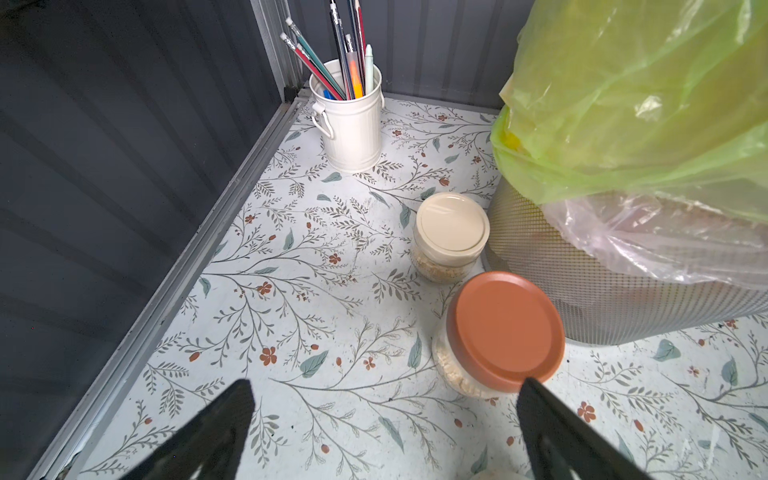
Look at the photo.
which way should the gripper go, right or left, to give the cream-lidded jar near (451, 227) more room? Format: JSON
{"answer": "left"}
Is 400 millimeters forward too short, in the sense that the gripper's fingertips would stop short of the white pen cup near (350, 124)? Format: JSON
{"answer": false}
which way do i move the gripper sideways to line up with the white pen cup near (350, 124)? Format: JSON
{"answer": "left"}
